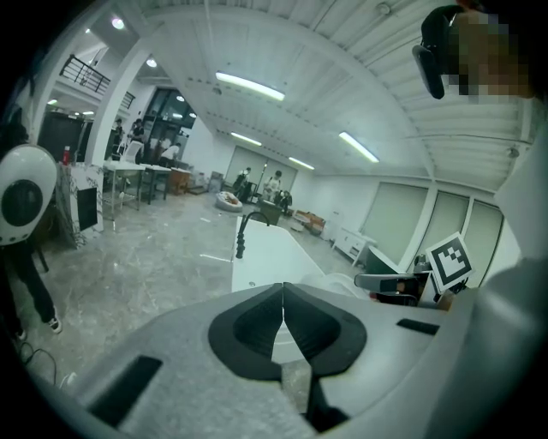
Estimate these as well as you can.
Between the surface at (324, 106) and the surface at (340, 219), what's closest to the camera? the surface at (324, 106)
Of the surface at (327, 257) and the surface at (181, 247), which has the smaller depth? the surface at (181, 247)
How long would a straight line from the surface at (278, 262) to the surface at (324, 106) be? 285 centimeters
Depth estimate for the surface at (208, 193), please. 522 centimeters
